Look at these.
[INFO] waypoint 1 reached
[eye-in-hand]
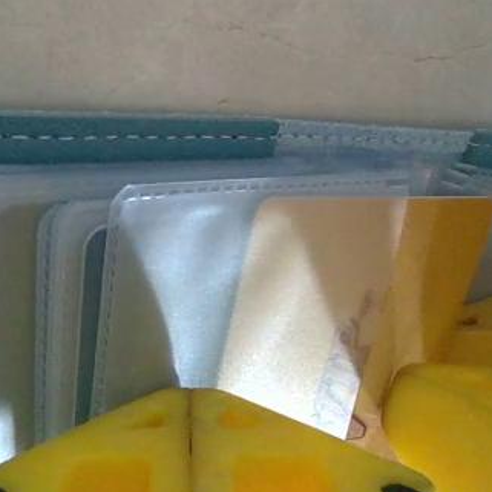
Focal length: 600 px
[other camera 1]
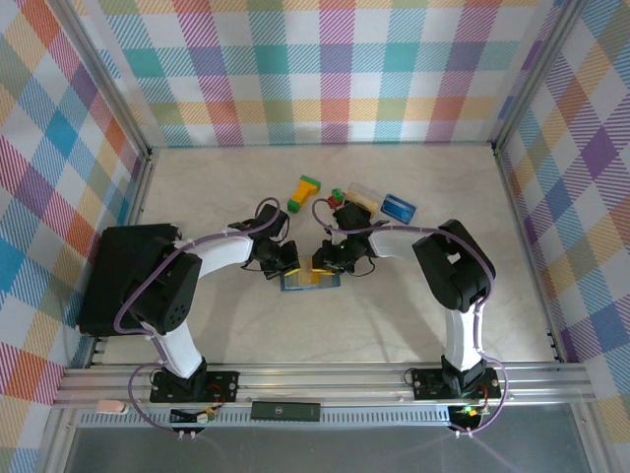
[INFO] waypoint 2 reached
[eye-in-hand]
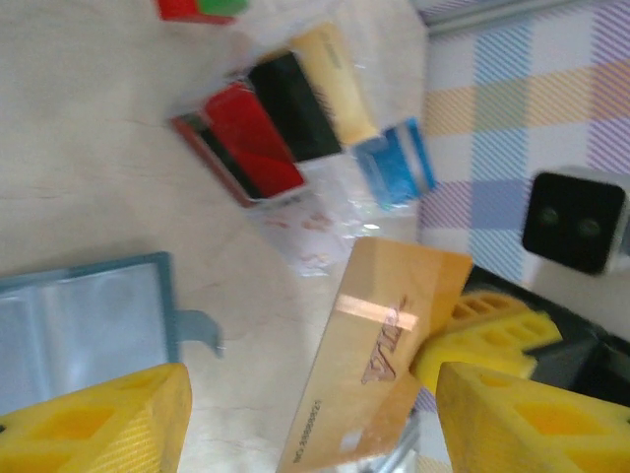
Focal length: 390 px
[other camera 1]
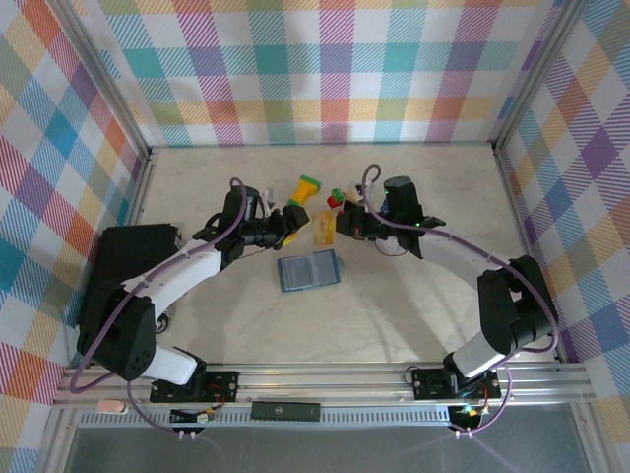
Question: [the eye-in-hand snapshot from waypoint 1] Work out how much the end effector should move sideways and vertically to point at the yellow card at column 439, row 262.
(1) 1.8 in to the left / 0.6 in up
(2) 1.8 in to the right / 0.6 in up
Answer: (2) 1.8 in to the right / 0.6 in up

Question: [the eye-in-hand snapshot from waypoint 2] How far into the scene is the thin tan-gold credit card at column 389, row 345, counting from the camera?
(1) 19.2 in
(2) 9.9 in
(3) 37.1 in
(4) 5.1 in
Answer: (4) 5.1 in

